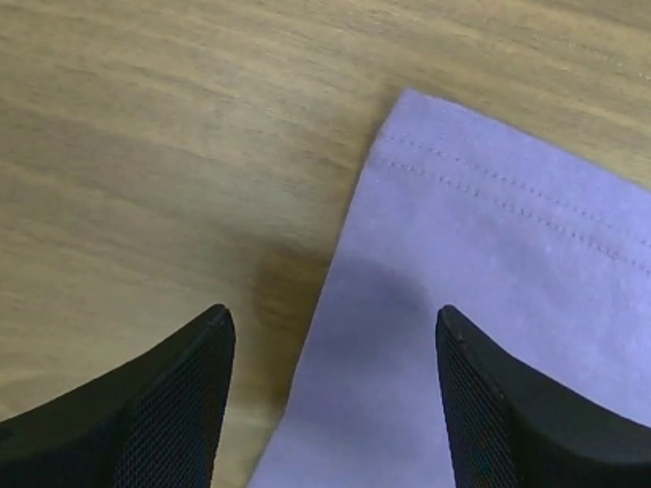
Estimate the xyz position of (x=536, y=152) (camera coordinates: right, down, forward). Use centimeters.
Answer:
(5.5, -2.4, 15.9)

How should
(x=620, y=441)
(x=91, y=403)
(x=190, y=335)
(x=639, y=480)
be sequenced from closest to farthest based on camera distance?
(x=639, y=480) < (x=620, y=441) < (x=91, y=403) < (x=190, y=335)

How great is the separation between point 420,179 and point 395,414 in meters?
0.065

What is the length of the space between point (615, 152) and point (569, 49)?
0.029m

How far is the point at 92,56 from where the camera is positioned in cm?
16.3

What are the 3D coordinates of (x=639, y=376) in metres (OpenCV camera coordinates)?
(0.086, 0.036, 0.164)

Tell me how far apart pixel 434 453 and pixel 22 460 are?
0.132 m

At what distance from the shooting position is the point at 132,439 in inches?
3.29

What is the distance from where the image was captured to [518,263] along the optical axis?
16.3 cm

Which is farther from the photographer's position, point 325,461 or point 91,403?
point 325,461

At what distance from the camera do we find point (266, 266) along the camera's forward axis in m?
0.167

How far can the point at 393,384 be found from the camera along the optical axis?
16.9cm

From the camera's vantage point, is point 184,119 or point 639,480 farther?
point 184,119

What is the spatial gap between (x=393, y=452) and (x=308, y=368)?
0.034 m

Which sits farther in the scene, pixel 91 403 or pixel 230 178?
pixel 230 178

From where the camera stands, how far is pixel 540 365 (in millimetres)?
166

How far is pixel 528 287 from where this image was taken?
0.537ft

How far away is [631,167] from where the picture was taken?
0.518 ft

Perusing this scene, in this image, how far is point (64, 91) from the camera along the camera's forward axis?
164 millimetres

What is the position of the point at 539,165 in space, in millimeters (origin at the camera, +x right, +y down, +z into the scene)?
(56, -20, 159)

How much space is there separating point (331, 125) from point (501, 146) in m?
0.044

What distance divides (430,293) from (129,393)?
9.3 centimetres

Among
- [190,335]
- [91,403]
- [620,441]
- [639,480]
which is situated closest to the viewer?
[639,480]
